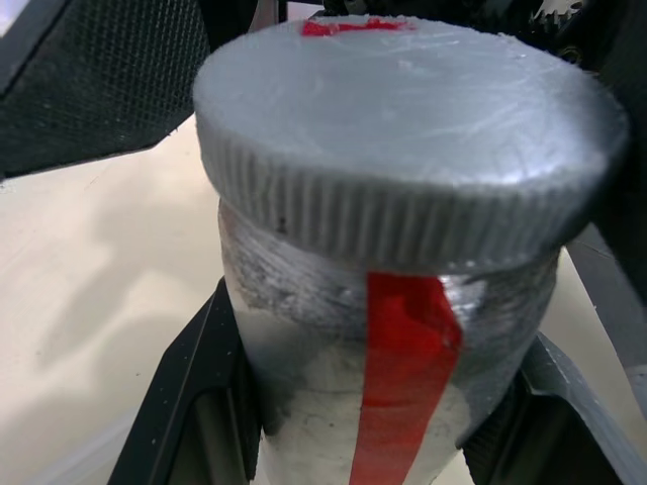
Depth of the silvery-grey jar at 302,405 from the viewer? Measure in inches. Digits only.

2.3

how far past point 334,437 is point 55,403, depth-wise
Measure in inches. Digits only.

5.1

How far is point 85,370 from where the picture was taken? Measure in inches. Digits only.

8.0

